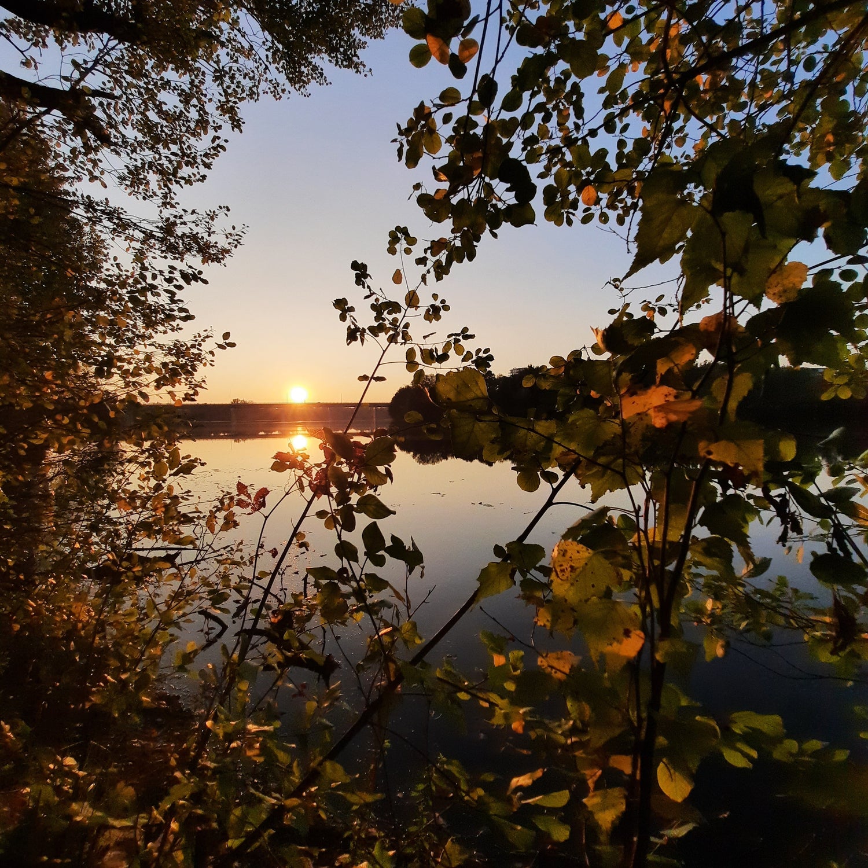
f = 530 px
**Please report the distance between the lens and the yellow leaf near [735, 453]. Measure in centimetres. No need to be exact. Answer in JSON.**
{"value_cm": 46}

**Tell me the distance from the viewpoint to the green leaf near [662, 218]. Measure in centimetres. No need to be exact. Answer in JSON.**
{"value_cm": 51}

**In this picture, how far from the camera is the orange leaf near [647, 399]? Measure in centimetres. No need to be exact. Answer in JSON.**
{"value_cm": 47}

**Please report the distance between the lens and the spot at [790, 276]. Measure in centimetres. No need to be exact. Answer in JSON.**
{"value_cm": 48}

